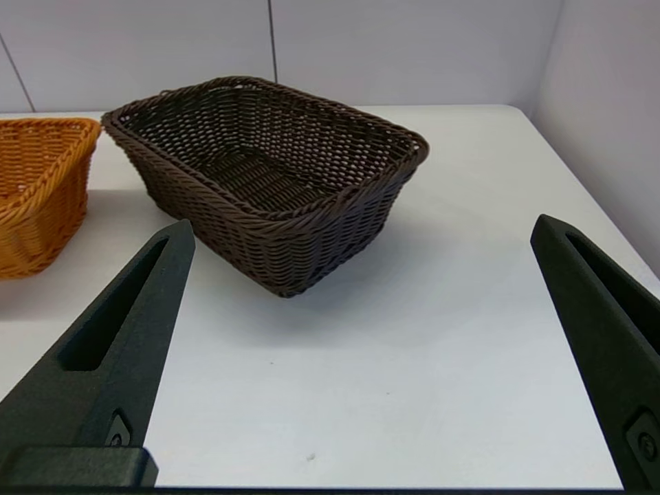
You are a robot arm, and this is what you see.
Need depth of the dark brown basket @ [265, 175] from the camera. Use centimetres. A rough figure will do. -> I'd estimate 53 cm.
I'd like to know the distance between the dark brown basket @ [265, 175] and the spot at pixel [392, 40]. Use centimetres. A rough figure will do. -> Best guess: 31 cm.
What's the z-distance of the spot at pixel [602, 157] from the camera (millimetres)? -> Roughly 540 mm from the viewpoint.
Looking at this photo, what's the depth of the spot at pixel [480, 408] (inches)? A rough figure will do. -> That's 12 in.
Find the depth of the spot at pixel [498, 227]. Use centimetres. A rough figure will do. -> It's 46 cm away.
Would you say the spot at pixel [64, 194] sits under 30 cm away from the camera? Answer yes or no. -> no
